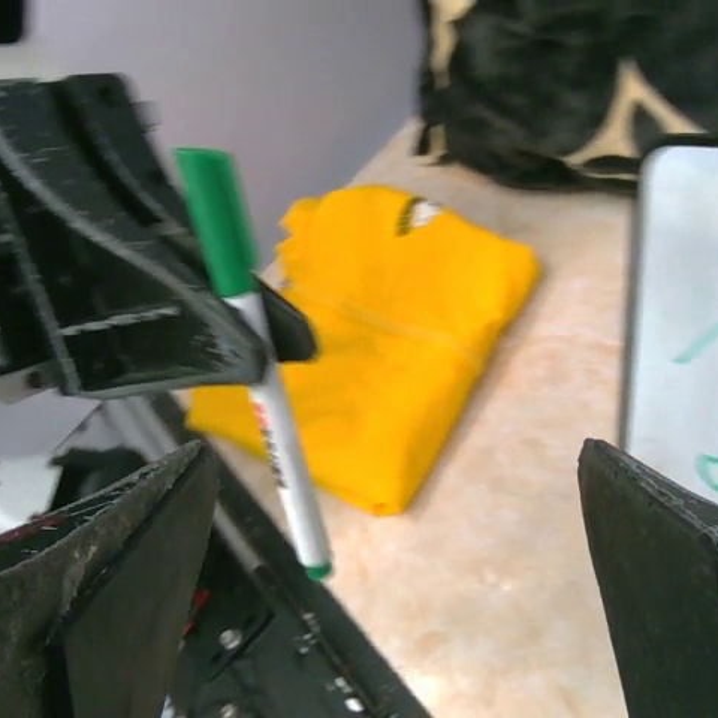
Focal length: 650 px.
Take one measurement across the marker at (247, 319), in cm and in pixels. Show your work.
Physical span ≈ 13.6 cm
Endpoints: (200, 149), (320, 580)
Apparent span = √((320 − 200)² + (580 − 149)²) = 447 px
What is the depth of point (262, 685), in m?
0.46
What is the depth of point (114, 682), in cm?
9.4
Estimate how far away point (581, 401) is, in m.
0.47
